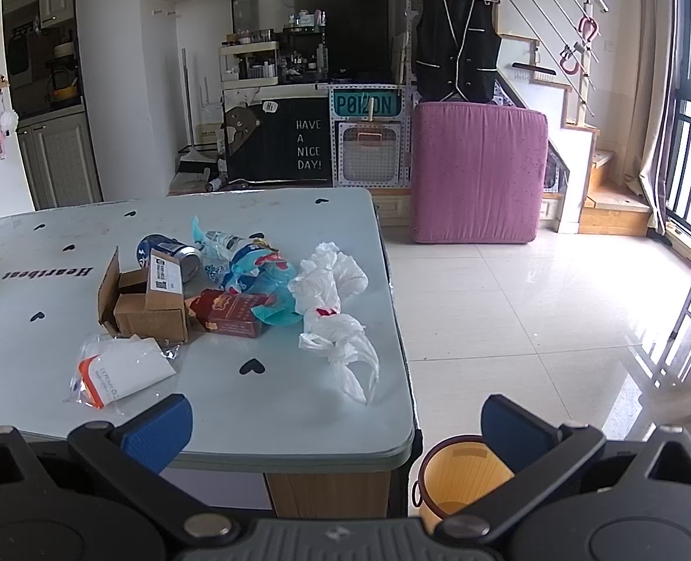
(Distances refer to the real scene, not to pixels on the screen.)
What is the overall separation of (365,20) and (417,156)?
0.991 meters

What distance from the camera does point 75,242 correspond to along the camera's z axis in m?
0.751

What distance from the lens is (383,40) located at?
2.382 m

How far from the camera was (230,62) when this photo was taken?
224.0cm

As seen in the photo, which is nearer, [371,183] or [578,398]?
[578,398]

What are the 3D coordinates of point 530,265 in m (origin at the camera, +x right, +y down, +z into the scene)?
(0.991, -0.083, 2.197)

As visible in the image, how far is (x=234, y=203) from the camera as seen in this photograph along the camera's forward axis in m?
0.874

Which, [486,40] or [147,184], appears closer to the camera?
[486,40]

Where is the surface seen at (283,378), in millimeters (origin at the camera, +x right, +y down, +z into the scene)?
(-62, 99, 429)

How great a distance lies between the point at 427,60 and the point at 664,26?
1.828 meters

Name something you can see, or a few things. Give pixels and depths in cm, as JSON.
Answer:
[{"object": "blue can", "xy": [169, 248], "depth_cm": 56.7}, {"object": "white pouch", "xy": [121, 373], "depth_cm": 39.0}, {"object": "open cardboard box", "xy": [144, 303], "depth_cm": 45.0}, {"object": "red carton", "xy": [235, 315], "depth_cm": 48.8}, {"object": "pale blue table", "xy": [44, 338], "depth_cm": 48.5}]

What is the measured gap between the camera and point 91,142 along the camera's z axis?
2.249 m

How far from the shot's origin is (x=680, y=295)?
6.256ft

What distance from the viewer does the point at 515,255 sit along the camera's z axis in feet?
7.493

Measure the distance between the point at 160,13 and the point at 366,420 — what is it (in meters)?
2.668

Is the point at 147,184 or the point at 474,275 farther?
the point at 147,184

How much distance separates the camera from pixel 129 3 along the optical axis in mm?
1821

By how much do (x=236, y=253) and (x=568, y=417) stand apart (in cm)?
126.1
